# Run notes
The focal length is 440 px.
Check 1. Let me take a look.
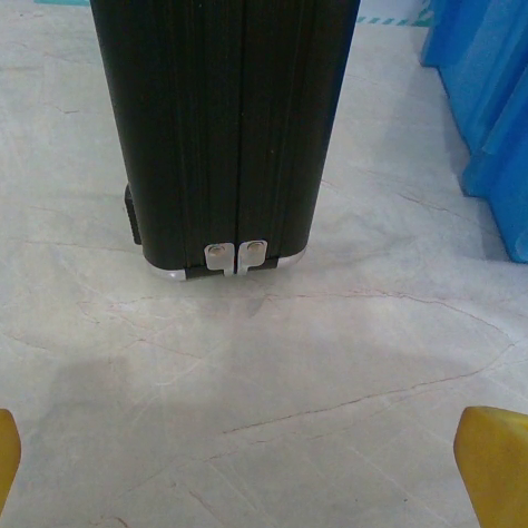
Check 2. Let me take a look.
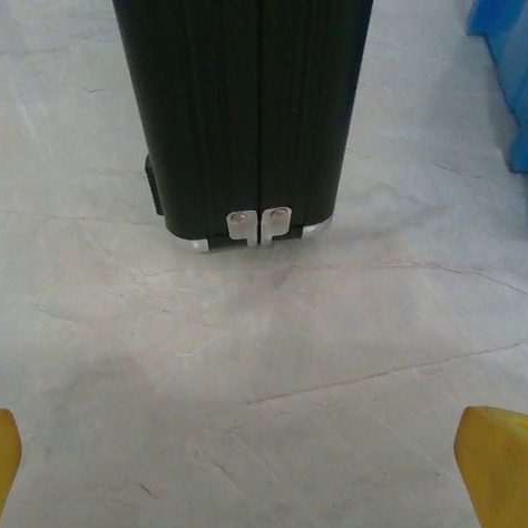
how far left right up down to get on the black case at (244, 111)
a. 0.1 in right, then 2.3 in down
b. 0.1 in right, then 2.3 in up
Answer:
b
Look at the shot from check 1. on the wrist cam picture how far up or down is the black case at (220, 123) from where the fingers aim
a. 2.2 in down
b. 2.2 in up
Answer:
b
